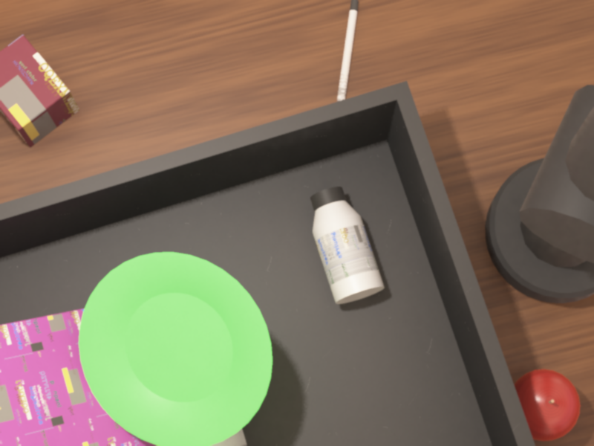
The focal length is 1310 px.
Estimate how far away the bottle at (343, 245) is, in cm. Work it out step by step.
Real size ≈ 9.9 cm
Edge pixels: (324, 189), (361, 298)
Size in the image = √((361 - 324)² + (298 - 189)²) = 115 px
Distance from the camera = focal length × real size / size in the image = 1310 × 9.9 / 115 = 112.8 cm
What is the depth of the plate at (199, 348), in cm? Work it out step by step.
Real size ≈ 16.1 cm
Edge pixels: (79, 348), (271, 348)
Size in the image = 271 - 79 = 192 px
Distance from the camera = focal length × real size / size in the image = 1310 × 16.1 / 192 = 109.8 cm
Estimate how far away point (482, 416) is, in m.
1.131
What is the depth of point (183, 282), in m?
1.028
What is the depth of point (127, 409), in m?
1.059
